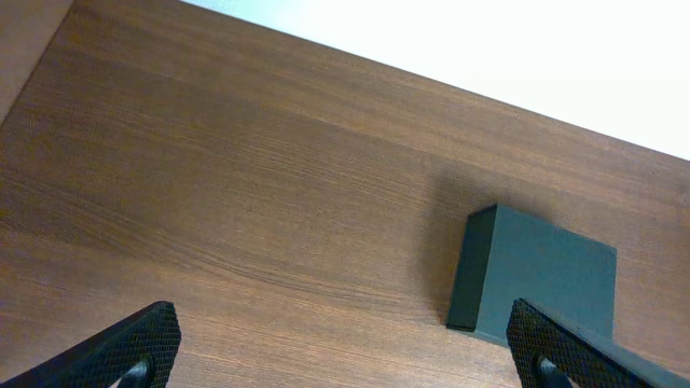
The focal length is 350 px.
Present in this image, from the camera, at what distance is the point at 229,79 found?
565 millimetres

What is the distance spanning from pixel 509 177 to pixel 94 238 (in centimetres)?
64.9

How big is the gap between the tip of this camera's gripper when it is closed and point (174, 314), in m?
0.045

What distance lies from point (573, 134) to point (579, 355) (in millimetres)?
736

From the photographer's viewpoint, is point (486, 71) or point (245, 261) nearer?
point (245, 261)

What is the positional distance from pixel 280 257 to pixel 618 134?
0.690 metres

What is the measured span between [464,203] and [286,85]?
355 millimetres

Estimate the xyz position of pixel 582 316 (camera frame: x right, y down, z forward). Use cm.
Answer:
(32.5, 16.8, 47.7)

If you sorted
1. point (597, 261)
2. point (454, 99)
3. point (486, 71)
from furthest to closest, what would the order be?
point (454, 99), point (486, 71), point (597, 261)

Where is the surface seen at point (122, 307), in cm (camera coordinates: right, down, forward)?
(-28.8, 14.6, 44.7)

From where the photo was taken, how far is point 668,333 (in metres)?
0.591

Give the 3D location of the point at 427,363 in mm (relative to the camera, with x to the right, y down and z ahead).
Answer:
(117, 244, 501)

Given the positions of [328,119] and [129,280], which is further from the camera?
[328,119]

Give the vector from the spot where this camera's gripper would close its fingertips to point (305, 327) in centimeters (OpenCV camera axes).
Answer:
(-5.5, 15.0, 38.8)

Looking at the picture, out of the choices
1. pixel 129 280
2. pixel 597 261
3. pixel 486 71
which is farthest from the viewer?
pixel 486 71

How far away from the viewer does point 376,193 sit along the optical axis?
559 millimetres

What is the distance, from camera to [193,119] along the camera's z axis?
1.756 ft

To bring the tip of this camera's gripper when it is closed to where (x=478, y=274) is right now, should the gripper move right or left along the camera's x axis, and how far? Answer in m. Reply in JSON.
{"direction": "right", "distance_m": 0.184}

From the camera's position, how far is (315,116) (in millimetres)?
577

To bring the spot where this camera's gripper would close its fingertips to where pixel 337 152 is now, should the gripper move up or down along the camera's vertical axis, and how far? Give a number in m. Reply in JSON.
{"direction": "up", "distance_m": 0.102}

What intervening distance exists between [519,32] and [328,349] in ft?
1.750

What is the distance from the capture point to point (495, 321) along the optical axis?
451mm

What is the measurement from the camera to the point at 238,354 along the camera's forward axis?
1.503ft

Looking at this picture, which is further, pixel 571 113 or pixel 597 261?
pixel 571 113

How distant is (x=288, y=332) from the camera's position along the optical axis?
0.477 meters

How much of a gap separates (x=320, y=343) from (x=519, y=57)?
532 millimetres

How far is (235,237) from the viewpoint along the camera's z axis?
499 millimetres
